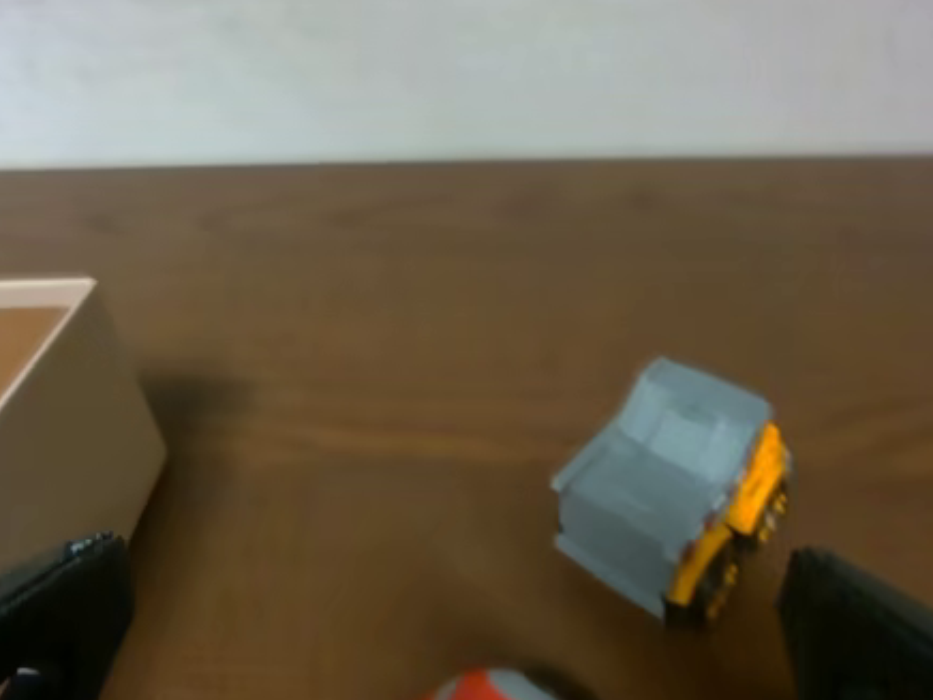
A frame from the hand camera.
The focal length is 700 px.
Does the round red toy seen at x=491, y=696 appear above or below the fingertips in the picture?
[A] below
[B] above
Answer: A
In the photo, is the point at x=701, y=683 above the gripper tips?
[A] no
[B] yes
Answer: A
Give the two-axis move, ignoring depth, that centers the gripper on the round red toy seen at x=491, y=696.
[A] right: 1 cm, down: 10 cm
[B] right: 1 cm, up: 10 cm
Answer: A
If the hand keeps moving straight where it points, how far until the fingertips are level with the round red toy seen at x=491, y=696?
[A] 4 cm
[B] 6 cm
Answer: B
